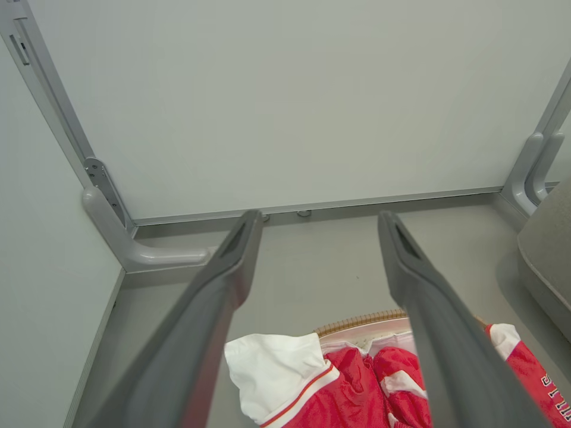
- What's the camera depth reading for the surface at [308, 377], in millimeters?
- About 322mm
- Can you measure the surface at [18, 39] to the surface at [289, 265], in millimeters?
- About 548mm
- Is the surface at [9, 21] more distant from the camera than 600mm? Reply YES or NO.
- NO
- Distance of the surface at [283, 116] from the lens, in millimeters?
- About 536mm
